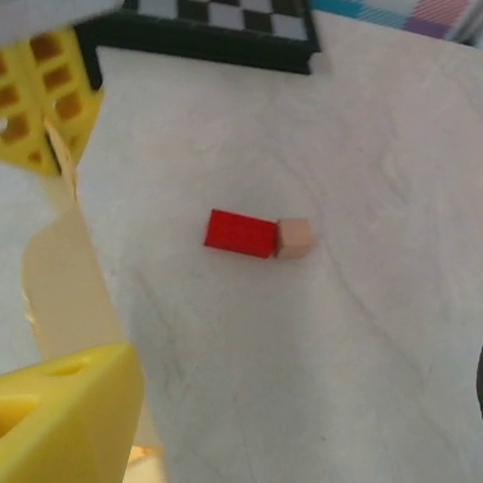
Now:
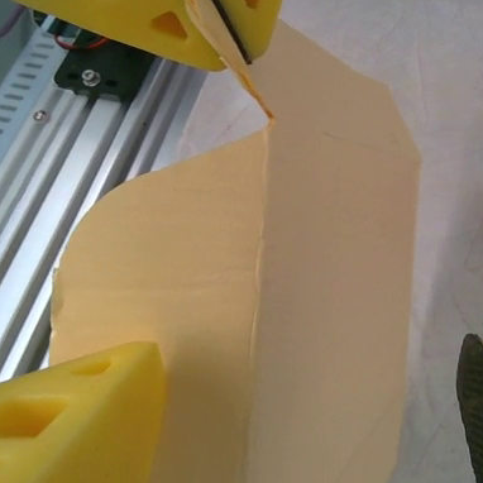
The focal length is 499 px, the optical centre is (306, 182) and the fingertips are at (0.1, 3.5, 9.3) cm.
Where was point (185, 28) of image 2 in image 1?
[42, 158]
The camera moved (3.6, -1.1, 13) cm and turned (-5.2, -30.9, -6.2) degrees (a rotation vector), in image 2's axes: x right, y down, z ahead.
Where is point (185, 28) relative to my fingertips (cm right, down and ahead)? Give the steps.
In image 1: (42, 158)
Lens distortion: small
Without the rotation = (42, 158) rotated by (5.2, 30.9, 6.2) degrees = (337, 105)
Parallax in x = 337 - 185 = 152 px
Pixels from centre = 337 - 306 = 31 px
Depth = (focal length * move right - pixels from centre * move ahead) / parallax = (499 * 3.6 - 31 * 13) / 152 = (1796.4 - 403) / 152 = 1393.4 / 152 = 9.2 cm
Right of the camera = (x - centre x) * depth / focal length = (185 - 306) * 9.2 / 499 = -2.2 cm
Down from the camera = (y - centre y) * depth / focal length = (28 - 182) * 9.2 / 499 = -2.8 cm
Offset = (right, down, depth) - fingertips = (-2.2, -2.8, 9.2) - (0.1, 3.5, 9.3) = (-2.3, -6.3, -0.1) cm
Between the fingers? no
